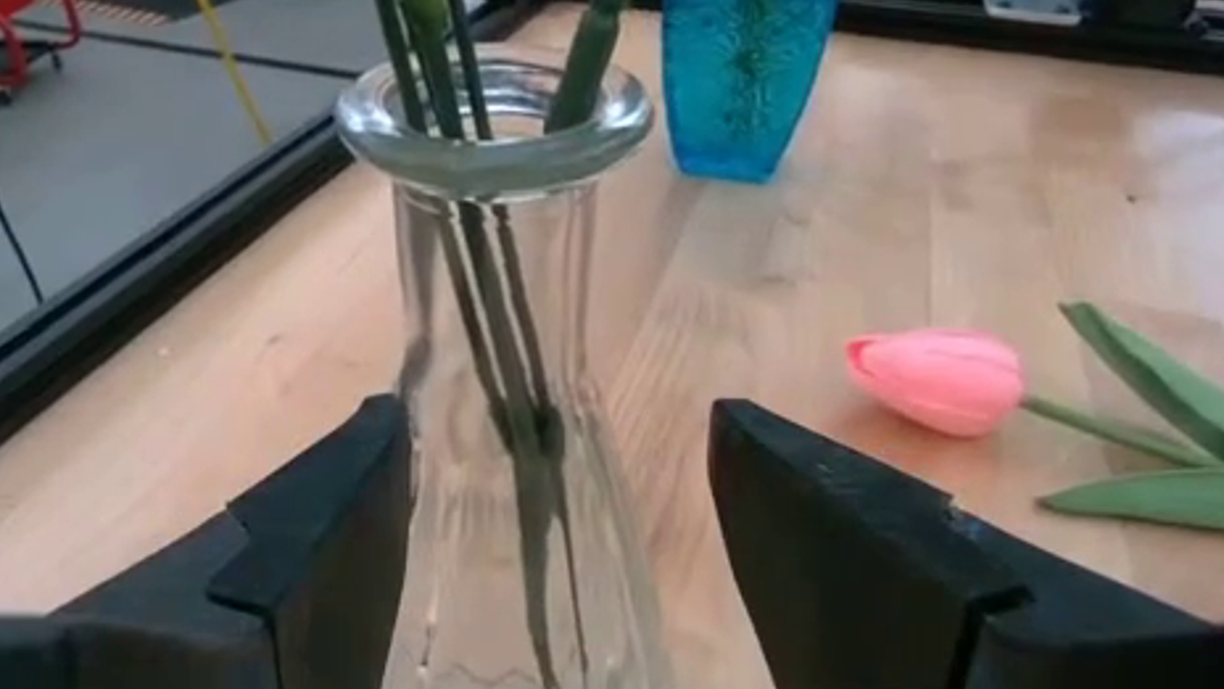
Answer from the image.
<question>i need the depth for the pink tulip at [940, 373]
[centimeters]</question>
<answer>About 24 cm.</answer>
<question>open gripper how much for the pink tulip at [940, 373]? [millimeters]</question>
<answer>About 29 mm.</answer>
